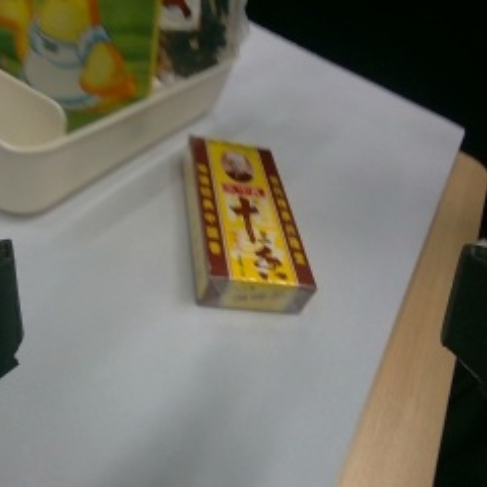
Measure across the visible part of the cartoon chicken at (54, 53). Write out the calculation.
Actual span ≈ 4.7 cm
Edges: (23, 68), (104, 30)
Apparent span = √((104 - 23)² + (68 - 30)²) = 89 px
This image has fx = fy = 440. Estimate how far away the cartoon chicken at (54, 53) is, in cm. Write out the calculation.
Distance = focal length · actual span / apparent span = 440 · 4.7 / 89 = 23.2 cm
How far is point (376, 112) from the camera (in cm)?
45.3
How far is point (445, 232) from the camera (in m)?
0.343
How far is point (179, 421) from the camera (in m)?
0.183
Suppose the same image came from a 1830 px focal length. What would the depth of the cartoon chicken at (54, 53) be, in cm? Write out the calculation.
Distance = focal length · actual span / apparent span = 1830 · 4.7 / 89 = 96.6 cm
